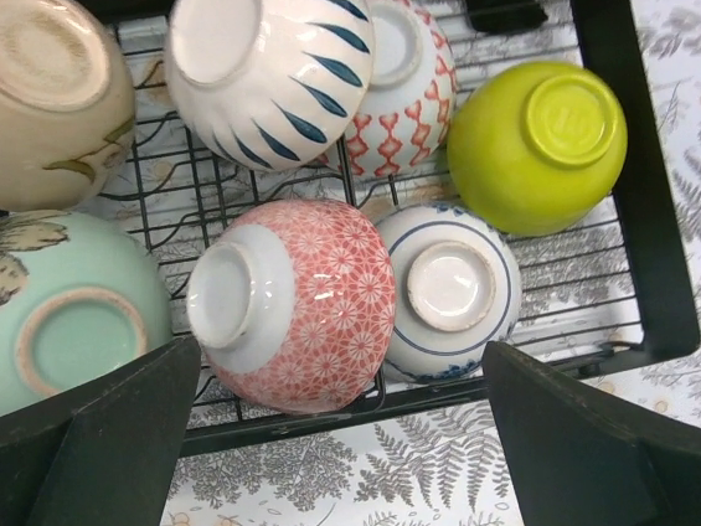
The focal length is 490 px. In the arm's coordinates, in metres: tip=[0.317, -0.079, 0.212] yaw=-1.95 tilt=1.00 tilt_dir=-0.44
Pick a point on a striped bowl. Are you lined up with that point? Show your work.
Striped bowl: pixel (268, 66)
Where the gripper would land if lowered vertically: (330, 350)
Error right in the picture ≈ -0.028 m
Error up in the picture ≈ 0.120 m
Picture right, in the arm's axes = (cos(yaw), sin(yaw)) = (cos(-1.95), sin(-1.95)) = (-0.370, -0.929)
Picture up, in the arm's axes = (-sin(yaw), cos(yaw)) = (0.929, -0.370)
Move = error right * picture right + error up * picture up = -0.028 * (-0.370, -0.929) + 0.120 * (0.929, -0.370) = (0.122, -0.018) m
Target = tip + move = (0.317, -0.079) + (0.122, -0.018) = (0.439, -0.097) m
Length of the move = sqrt(0.122^2 + (-0.018)^2) = 0.123 m
Lined up (within 0.02 m)? 0.123 >= 0.02, so no
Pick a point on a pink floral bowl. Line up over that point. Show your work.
Pink floral bowl: pixel (293, 293)
Where the gripper would land if lowered vertically: (330, 350)
Error right in the picture ≈ -0.016 m
Error up in the picture ≈ 0.024 m
Picture right, in the arm's axes = (cos(yaw), sin(yaw)) = (cos(-1.95), sin(-1.95)) = (-0.370, -0.929)
Picture up, in the arm's axes = (-sin(yaw), cos(yaw)) = (0.929, -0.370)
Move = error right * picture right + error up * picture up = -0.016 * (-0.370, -0.929) + 0.024 * (0.929, -0.370) = (0.028, 0.006) m
Target = tip + move = (0.317, -0.079) + (0.028, 0.006) = (0.345, -0.073) m
Length of the move = sqrt(0.028^2 + 0.006^2) = 0.029 m
Lined up before moving (within 0.02 m)? 0.029 >= 0.02, so no
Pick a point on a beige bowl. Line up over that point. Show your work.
Beige bowl: pixel (45, 78)
Where the gripper would land if lowered vertically: (330, 350)
Error right in the picture ≈ -0.128 m
Error up in the picture ≈ 0.118 m
Picture right, in the arm's axes = (cos(yaw), sin(yaw)) = (cos(-1.95), sin(-1.95)) = (-0.370, -0.929)
Picture up, in the arm's axes = (-sin(yaw), cos(yaw)) = (0.929, -0.370)
Move = error right * picture right + error up * picture up = -0.128 * (-0.370, -0.929) + 0.118 * (0.929, -0.370) = (0.157, 0.075) m
Target = tip + move = (0.317, -0.079) + (0.157, 0.075) = (0.474, -0.004) m
Length of the move = sqrt(0.157^2 + 0.075^2) = 0.174 m
Lined up before moving (within 0.02 m)? 0.174 >= 0.02, so no
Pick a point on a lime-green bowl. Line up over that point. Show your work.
Lime-green bowl: pixel (537, 140)
Where the gripper would land if lowered vertically: (330, 350)
Error right in the picture ≈ 0.114 m
Error up in the picture ≈ 0.114 m
Picture right, in the arm's axes = (cos(yaw), sin(yaw)) = (cos(-1.95), sin(-1.95)) = (-0.370, -0.929)
Picture up, in the arm's axes = (-sin(yaw), cos(yaw)) = (0.929, -0.370)
Move = error right * picture right + error up * picture up = 0.114 * (-0.370, -0.929) + 0.114 * (0.929, -0.370) = (0.064, -0.148) m
Target = tip + move = (0.317, -0.079) + (0.064, -0.148) = (0.381, -0.227) m
Length of the move = sqrt(0.064^2 + (-0.148)^2) = 0.161 m
Lined up before moving (within 0.02 m)? 0.161 >= 0.02, so no
